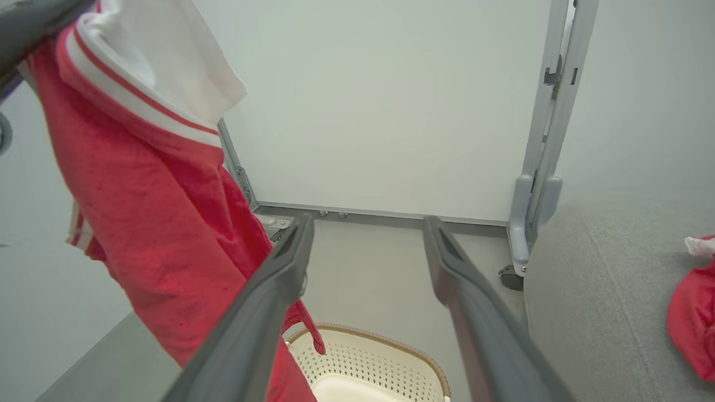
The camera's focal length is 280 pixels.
Work out how far pixel (266, 119) is from the camera's viewpoint.
0.910 meters
Work out how far the cream basket at (390, 344) is from the camera's viewpoint.
0.480 meters
For pixel (375, 195) and pixel (418, 289), whose distance to the camera is larger?
pixel (375, 195)
